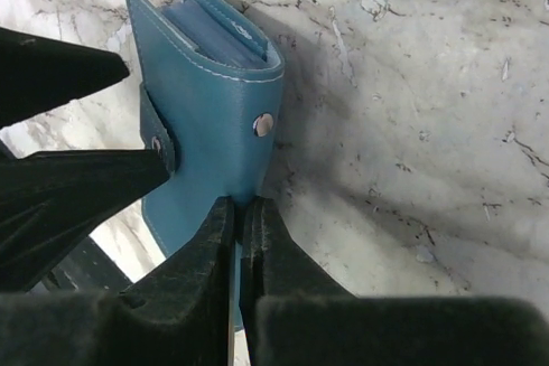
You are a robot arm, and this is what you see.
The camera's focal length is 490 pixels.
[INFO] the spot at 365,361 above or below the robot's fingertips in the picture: below
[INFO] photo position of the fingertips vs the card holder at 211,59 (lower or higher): lower
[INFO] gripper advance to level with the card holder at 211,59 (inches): 1
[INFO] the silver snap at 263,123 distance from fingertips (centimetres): 3
